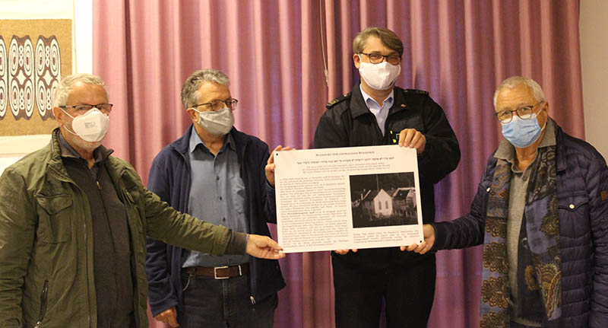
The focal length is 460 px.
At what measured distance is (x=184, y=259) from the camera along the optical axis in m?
2.56

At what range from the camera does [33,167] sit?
190 cm

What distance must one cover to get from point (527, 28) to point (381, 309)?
2.03 metres

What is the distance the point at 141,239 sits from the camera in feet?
7.24

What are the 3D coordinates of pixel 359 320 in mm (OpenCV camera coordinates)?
(305, 861, 2555)

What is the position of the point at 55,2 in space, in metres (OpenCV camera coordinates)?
(-1.70, -1.10, 3.16)

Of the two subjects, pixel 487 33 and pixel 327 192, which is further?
pixel 487 33

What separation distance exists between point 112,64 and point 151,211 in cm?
128

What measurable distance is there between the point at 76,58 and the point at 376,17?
6.77ft

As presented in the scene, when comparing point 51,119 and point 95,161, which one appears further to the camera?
point 51,119

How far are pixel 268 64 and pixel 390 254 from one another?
146 centimetres

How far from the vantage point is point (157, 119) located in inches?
121

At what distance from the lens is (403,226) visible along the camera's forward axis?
2.35 metres

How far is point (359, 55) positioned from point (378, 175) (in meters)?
0.74

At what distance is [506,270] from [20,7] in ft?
11.3

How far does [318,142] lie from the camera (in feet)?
8.77

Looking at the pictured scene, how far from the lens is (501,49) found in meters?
3.03

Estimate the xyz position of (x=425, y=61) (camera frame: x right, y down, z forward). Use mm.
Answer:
(792, -670, 3020)

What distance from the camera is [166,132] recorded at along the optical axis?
3117mm

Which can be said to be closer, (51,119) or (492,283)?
(492,283)

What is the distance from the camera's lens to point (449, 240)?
2.46 metres
